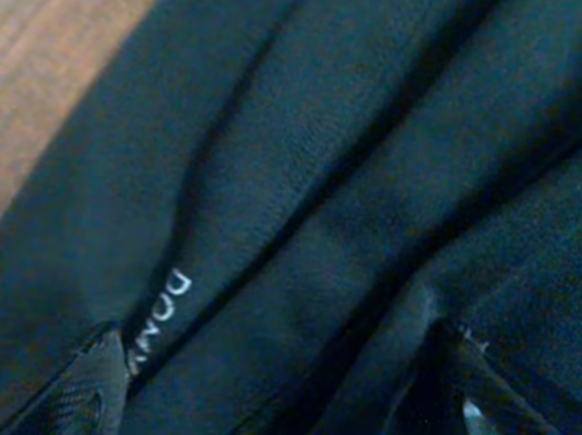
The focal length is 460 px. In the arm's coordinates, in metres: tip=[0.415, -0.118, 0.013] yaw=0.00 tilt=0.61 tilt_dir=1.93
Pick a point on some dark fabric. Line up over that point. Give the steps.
Dark fabric: at (396, 134)
Spot straight below the gripper: (296, 328)
Offset right in the image ≈ 0.024 m
Offset up in the image ≈ 0.047 m
Image right, in the arm's axes = (cos(yaw), sin(yaw)) = (cos(0.00), sin(0.00)) = (1.000, 0.000)
Image up, in the arm's axes = (-sin(yaw), cos(yaw)) = (0.000, 1.000)
Move = offset right × image right + offset up × image up = 0.024 × (1.000, 0.000) + 0.047 × (0.000, 1.000) = (0.024, 0.047) m
New position = tip + move = (0.415, -0.118) + (0.024, 0.047) = (0.439, -0.071) m
Distance to move = √(0.024² + 0.047²) = 0.053 m
Already lined up (within 0.02 m)? 0.053 ≥ 0.02, so no
